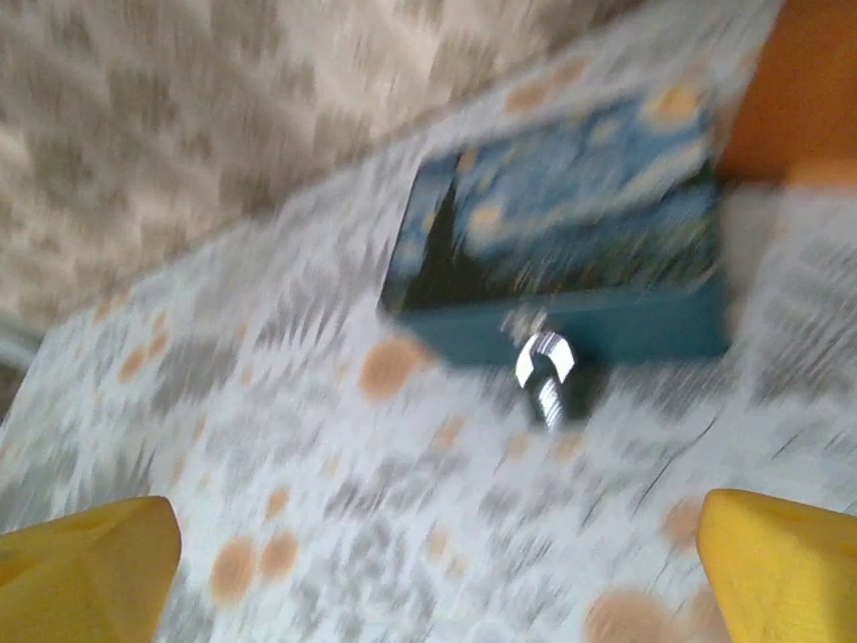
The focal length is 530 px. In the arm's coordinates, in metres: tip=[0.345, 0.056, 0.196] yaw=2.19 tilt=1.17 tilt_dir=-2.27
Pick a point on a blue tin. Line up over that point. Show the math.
Blue tin: at (576, 220)
Spot straight below the gripper: (661, 631)
Offset right in the image ≈ 0.022 m, ignoring height (the point only appears left of the landing spot because of the viewpoint)
Offset up in the image ≈ 0.165 m
Image right, in the arm's axes = (cos(yaw), sin(yaw)) = (cos(2.19), sin(2.19)) = (-0.580, 0.814)
Image up, in the arm's axes = (-sin(yaw), cos(yaw)) = (-0.814, -0.580)
Move = offset right × image right + offset up × image up = 0.022 × (-0.580, 0.814) + 0.165 × (-0.814, -0.580) = (-0.147, -0.078) m
Goal = tip + move = (0.345, 0.056) + (-0.147, -0.078) = (0.198, -0.022) m
Length of the move = √((-0.147)² + (-0.078)²) = 0.166 m
Lined up before moving (within 0.02 m)? 0.166 ≥ 0.02, so no
